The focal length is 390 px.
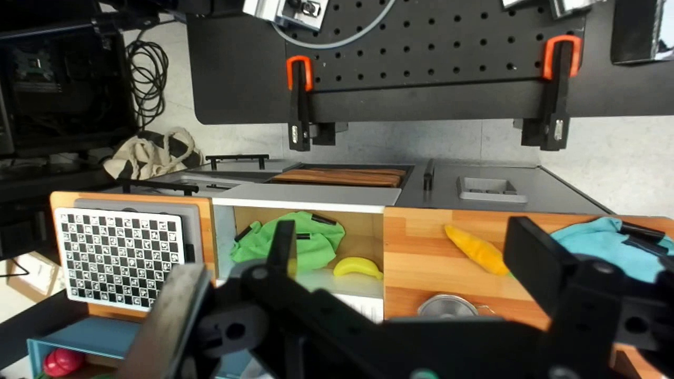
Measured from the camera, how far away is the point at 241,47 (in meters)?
0.484

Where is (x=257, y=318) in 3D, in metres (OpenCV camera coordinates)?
(-0.022, 0.036, 0.110)

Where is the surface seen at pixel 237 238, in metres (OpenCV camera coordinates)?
(-0.213, 0.105, 0.830)

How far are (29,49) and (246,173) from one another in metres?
0.741

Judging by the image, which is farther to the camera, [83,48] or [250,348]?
[83,48]

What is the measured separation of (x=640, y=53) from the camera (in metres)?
0.357

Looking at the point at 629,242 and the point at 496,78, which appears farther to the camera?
the point at 629,242

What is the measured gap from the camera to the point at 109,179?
4.556 ft

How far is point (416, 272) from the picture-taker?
0.640 m

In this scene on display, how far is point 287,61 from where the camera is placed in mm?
451

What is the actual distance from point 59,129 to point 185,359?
4.647ft

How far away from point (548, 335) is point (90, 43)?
1.589 m

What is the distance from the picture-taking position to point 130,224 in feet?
2.431

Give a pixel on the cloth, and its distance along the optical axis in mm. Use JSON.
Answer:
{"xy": [603, 240], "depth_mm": 533}

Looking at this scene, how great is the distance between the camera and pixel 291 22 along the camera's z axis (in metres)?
0.441

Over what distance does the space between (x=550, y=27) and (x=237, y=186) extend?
0.687 m

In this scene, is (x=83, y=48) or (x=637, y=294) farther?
(x=83, y=48)

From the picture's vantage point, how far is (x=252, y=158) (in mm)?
1168
